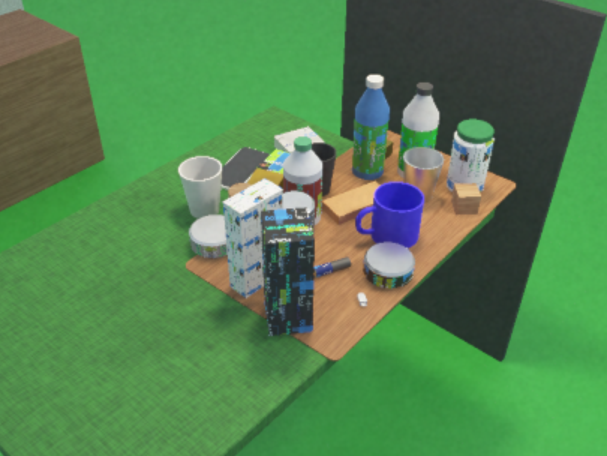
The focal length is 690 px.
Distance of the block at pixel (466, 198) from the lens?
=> 1.27m
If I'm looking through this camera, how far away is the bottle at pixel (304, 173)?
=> 1.18m
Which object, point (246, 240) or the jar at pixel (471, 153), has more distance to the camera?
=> The jar at pixel (471, 153)
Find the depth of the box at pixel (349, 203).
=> 1.28m
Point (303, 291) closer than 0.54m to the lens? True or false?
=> False
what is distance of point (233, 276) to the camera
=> 1.11m
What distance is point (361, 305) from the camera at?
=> 1.10m
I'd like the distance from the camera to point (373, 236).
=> 1.22m
